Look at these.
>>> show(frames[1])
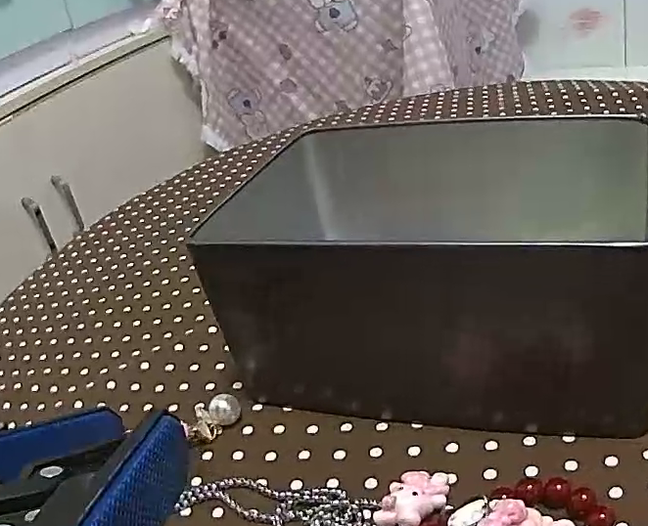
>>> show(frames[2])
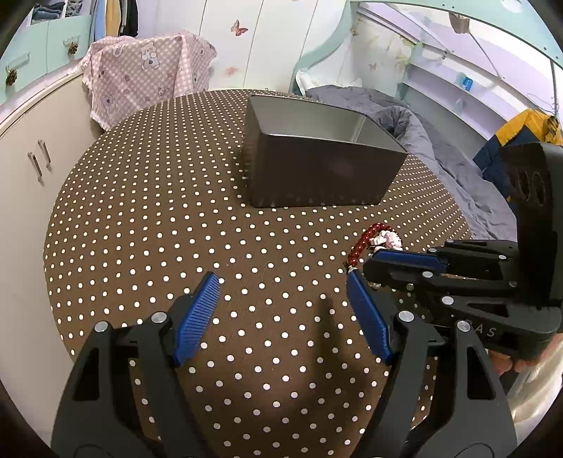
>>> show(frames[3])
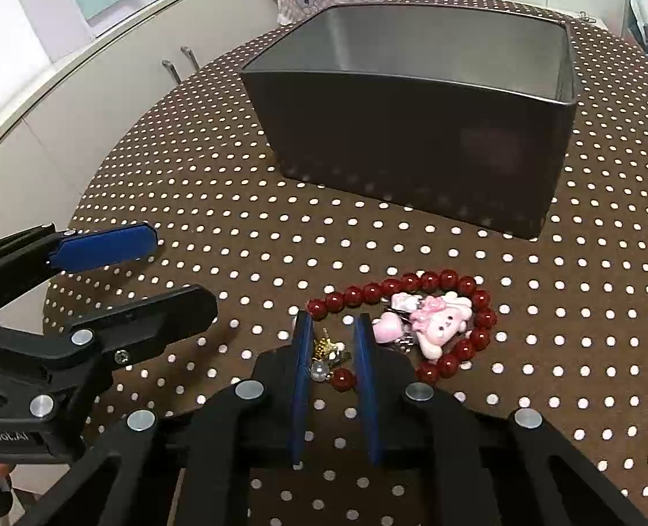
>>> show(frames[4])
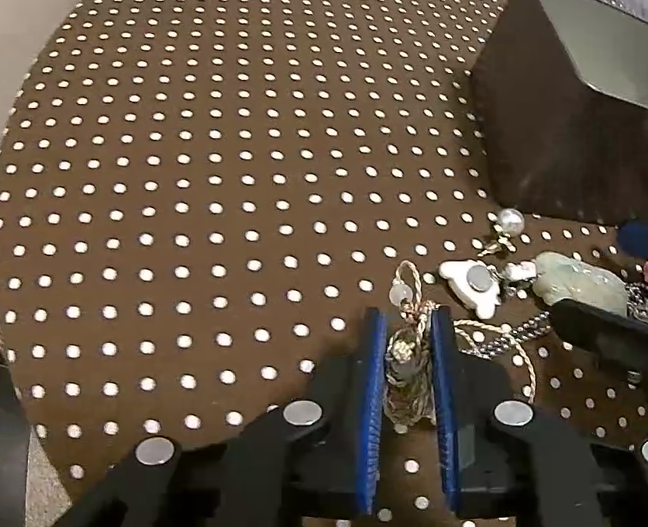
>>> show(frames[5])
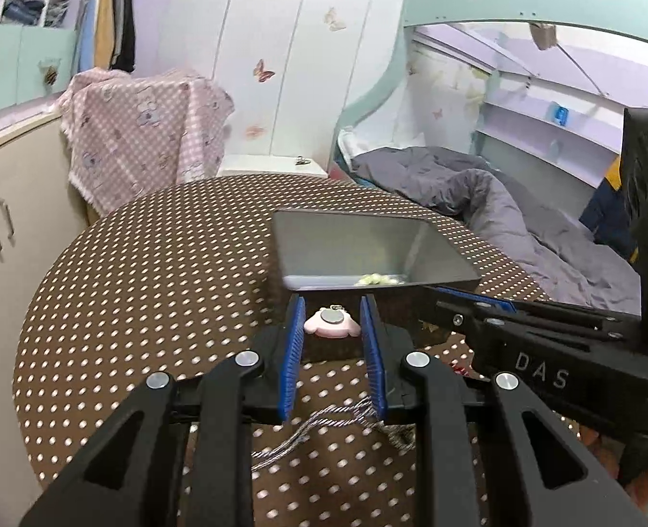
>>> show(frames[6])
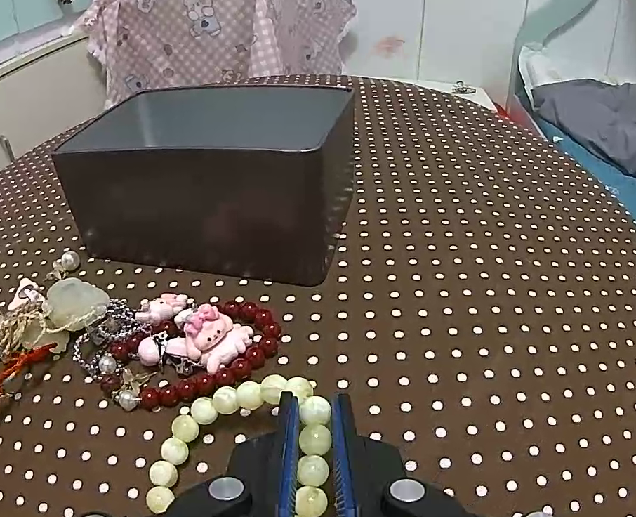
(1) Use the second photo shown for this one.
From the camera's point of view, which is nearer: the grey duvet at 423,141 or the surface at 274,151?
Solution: The surface at 274,151.
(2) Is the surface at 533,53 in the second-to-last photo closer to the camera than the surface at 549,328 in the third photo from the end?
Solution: Nope.
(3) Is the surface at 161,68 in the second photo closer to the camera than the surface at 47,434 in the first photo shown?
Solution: Nope.
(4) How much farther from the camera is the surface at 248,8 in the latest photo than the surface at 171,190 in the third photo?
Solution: 67.4 cm.
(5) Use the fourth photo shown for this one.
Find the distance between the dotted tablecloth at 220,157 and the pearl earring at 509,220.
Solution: 11.2 cm.
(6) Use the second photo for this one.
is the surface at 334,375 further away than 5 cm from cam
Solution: Yep.
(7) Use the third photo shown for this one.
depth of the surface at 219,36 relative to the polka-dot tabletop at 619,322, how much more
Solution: 66.4 cm.
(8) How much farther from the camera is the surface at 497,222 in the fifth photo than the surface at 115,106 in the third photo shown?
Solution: 24.7 cm.
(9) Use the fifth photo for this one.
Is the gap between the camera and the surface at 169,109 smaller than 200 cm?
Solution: Yep.
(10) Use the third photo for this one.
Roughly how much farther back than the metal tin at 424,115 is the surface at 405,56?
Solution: 7.0 cm.
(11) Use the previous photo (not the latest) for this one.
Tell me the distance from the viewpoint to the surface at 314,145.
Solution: 168.0 cm.
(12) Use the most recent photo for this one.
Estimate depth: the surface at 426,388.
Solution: 15.4 cm.
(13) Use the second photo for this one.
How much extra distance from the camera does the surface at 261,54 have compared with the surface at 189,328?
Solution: 120.3 cm.
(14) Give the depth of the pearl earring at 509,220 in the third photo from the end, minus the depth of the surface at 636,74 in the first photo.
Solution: -121.6 cm.
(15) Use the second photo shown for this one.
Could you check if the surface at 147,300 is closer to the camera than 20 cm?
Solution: Yep.
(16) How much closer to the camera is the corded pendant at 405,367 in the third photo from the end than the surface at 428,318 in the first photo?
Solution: 4.1 cm.
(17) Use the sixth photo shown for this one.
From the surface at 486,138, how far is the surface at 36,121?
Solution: 92.6 cm.
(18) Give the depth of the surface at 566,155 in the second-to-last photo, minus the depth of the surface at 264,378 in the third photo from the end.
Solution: 109.2 cm.
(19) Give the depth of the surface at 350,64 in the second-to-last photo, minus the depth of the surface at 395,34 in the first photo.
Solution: 46.7 cm.
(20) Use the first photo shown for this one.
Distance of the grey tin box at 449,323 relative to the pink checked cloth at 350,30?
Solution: 93.1 cm.
